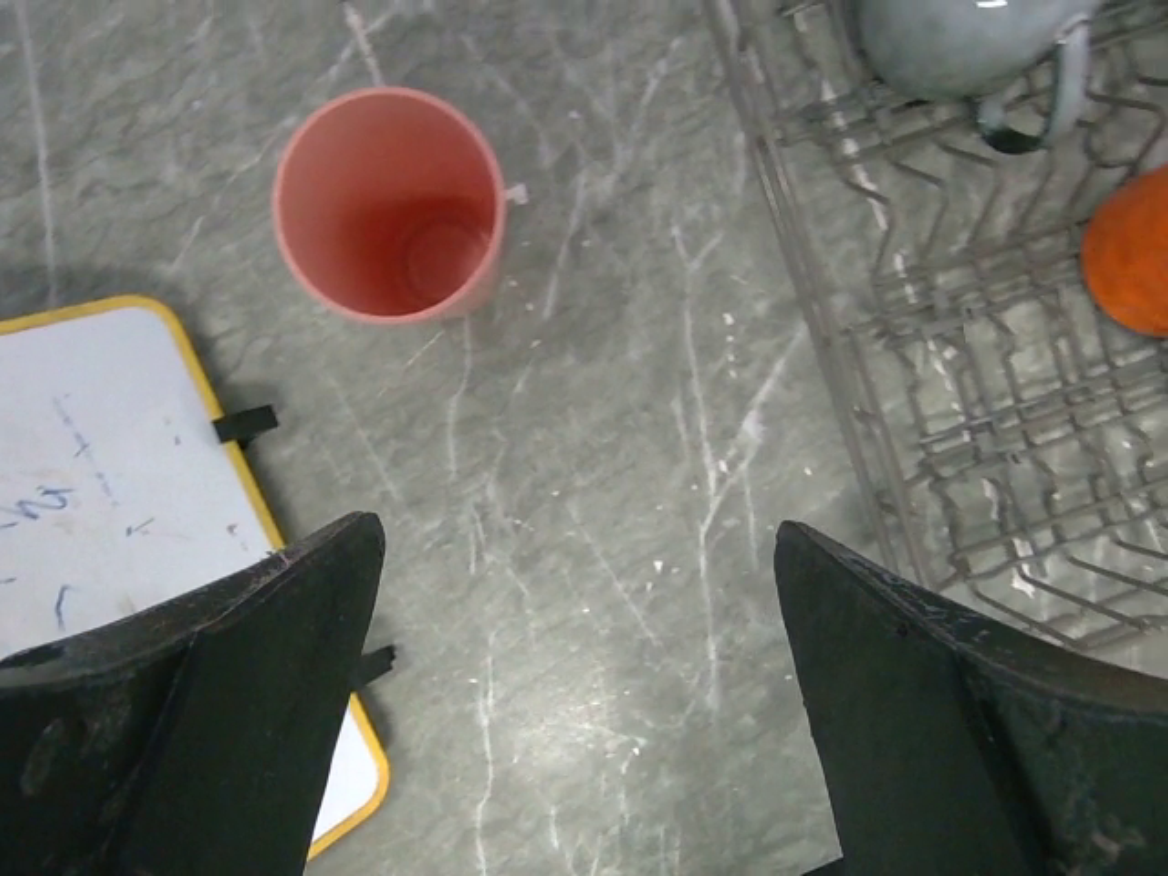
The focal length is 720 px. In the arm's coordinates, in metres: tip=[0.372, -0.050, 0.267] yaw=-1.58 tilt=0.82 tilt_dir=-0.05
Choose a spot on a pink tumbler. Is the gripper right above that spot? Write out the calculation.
Pink tumbler: at (385, 207)
Going straight down, the gripper lands at: (575, 455)
Gap right in the picture: about -0.092 m
Gap up in the picture: about 0.125 m
Picture right, in the arm's axes = (cos(yaw), sin(yaw)) = (cos(-1.58), sin(-1.58)) = (-0.009, -1.000)
Picture up, in the arm's axes = (-sin(yaw), cos(yaw)) = (1.000, -0.009)
Move = gap right * picture right + gap up * picture up = -0.092 * (-0.009, -1.000) + 0.125 * (1.000, -0.009) = (0.126, 0.091) m
Goal = tip + move = (0.372, -0.050) + (0.126, 0.091) = (0.498, 0.041) m
Distance to move = sqrt(0.126^2 + 0.091^2) = 0.155 m
Lined up (within 0.02 m)? 0.155 >= 0.02, so no
